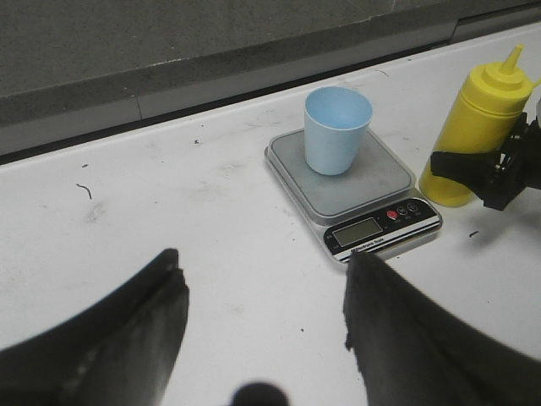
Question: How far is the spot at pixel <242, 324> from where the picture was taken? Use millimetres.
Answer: around 405 mm

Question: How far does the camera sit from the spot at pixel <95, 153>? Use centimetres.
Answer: around 55.7 cm

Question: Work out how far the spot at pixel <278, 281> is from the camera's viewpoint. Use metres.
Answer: around 0.437 m

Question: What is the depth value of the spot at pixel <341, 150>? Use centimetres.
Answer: around 45.4 cm

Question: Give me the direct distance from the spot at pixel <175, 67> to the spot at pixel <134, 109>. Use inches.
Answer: around 3.3 in

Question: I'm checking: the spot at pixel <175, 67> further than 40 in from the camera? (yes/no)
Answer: no

